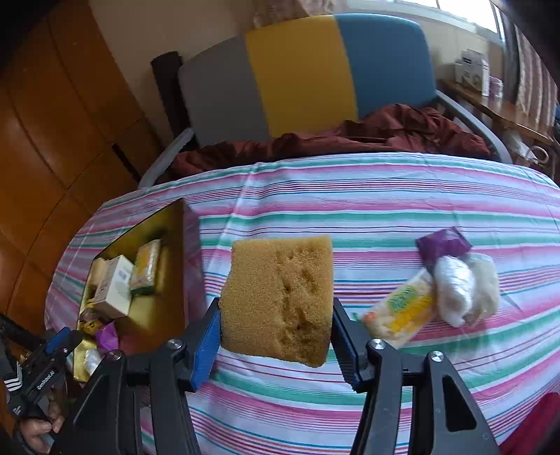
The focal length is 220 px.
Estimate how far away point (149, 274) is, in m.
0.302
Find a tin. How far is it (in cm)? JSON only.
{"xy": [189, 263], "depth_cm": 24.7}
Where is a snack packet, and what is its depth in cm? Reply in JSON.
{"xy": [402, 308], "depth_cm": 17.4}
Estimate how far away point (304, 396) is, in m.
0.166
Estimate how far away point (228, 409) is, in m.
0.172
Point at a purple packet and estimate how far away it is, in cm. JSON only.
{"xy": [442, 245], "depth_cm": 18.6}
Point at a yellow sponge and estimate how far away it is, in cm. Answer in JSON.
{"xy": [280, 298], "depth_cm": 10.3}
